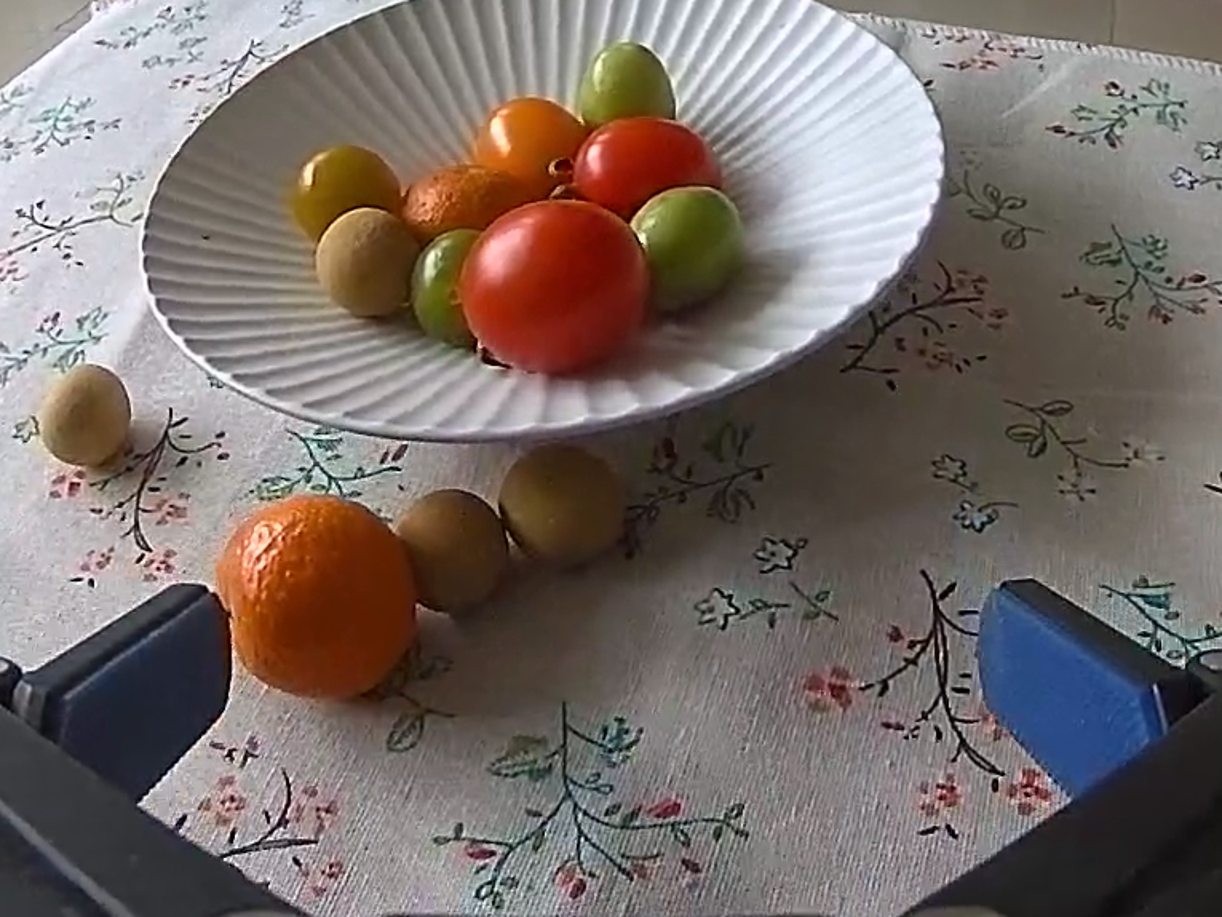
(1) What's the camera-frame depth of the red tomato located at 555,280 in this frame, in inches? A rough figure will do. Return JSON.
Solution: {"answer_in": 10}
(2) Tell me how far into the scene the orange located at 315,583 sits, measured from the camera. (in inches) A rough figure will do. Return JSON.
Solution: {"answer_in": 8}
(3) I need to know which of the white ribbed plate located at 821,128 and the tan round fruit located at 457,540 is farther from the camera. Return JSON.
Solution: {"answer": "white ribbed plate"}
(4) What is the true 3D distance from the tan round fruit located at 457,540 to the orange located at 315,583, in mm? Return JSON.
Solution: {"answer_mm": 36}
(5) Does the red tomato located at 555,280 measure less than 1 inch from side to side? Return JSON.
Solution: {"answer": false}
